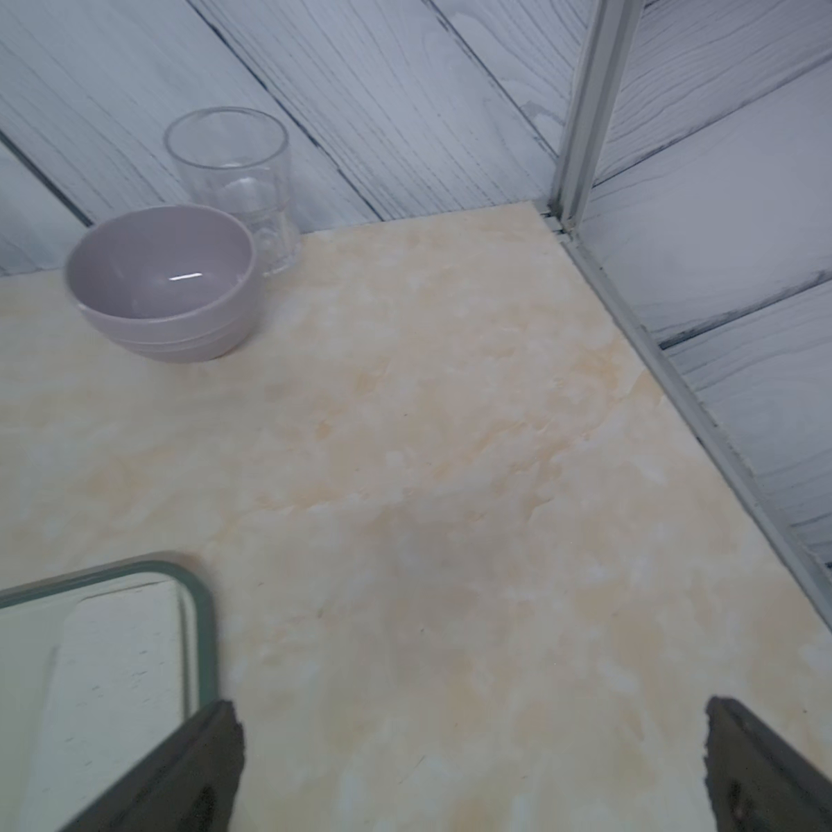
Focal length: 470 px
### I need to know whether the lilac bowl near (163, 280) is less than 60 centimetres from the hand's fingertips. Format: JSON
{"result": true}

